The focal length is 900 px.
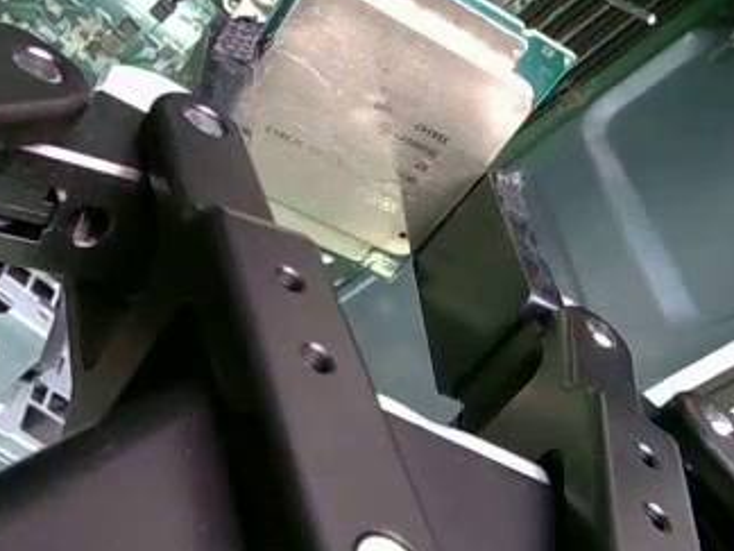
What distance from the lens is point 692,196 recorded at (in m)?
0.282

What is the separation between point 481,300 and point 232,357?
0.070 metres

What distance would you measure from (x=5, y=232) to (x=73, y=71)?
0.021 metres

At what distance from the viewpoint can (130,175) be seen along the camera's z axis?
0.105 metres

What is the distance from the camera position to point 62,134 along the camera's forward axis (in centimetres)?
10.2

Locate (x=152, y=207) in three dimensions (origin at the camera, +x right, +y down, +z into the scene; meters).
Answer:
(-0.026, -0.008, 0.106)

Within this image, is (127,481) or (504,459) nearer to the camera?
(127,481)

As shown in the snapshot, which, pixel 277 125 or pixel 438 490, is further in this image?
pixel 277 125

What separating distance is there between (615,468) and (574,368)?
23mm

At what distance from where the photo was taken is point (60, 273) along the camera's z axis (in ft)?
0.346

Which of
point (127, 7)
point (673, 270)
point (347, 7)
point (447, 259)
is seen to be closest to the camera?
point (347, 7)

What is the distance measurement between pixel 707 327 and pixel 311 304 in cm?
18.0

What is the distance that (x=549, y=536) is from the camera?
9.2 cm

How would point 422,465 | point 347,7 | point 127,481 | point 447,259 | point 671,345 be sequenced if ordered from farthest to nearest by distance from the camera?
point 671,345
point 447,259
point 347,7
point 422,465
point 127,481

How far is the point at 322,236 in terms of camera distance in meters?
0.159

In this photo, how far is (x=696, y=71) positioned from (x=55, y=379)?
0.274 meters

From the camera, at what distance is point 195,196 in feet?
0.318

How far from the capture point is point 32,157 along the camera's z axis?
9.7cm

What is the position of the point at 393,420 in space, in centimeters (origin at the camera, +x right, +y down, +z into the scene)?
(0.2, 1.5, 9.2)

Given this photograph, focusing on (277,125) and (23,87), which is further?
(277,125)

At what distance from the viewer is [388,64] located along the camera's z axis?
0.138 meters

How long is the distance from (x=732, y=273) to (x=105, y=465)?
21.6 centimetres

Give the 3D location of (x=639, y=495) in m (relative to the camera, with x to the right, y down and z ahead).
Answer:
(0.028, 0.022, 0.094)
